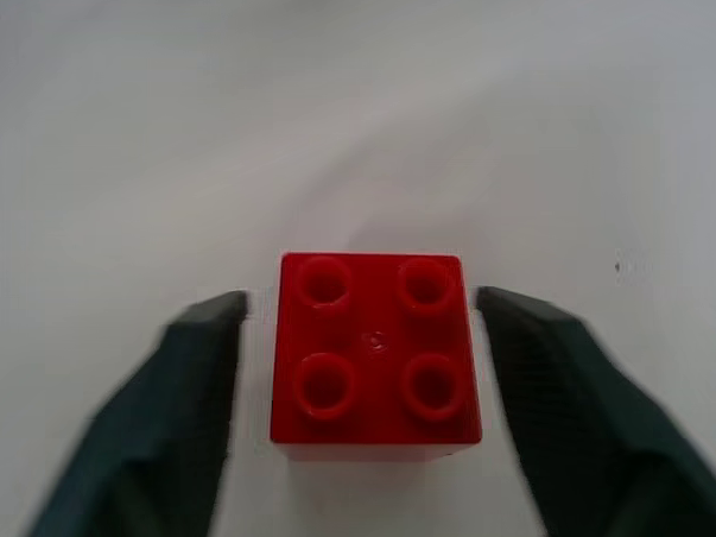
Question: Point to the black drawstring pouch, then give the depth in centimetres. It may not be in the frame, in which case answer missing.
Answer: missing

Question: What's the 3D distance the spot at pixel 208,316 to the spot at pixel 350,176? Measure in centimetres. Digits only.
Answer: 7.2

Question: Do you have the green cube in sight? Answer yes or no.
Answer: no

Question: What's the distance to the spot at pixel 456,418 from the camera position? Measure in centimetres. Digits only.
Answer: 8.2

